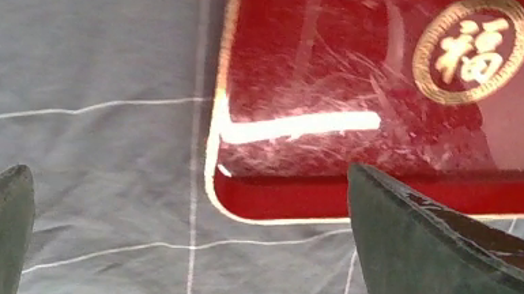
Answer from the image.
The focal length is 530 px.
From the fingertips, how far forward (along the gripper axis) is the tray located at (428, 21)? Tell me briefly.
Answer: 9.5 centimetres in the pointing direction.
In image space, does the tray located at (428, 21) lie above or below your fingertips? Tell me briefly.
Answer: The tray located at (428, 21) appears above the fingertips in the camera image.
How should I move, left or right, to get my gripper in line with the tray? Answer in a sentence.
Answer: The answer is right.
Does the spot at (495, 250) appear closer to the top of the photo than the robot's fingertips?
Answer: No.
